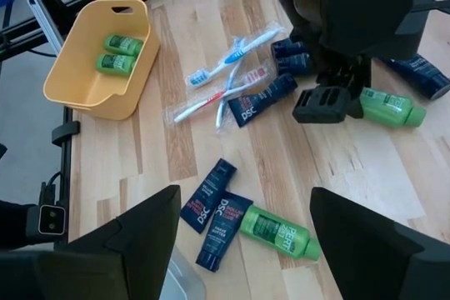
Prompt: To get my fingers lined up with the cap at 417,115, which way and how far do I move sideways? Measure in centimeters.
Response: It comes to 22.6cm to the right.

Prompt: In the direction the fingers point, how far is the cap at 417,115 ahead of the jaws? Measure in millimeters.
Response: About 223mm, forward only.

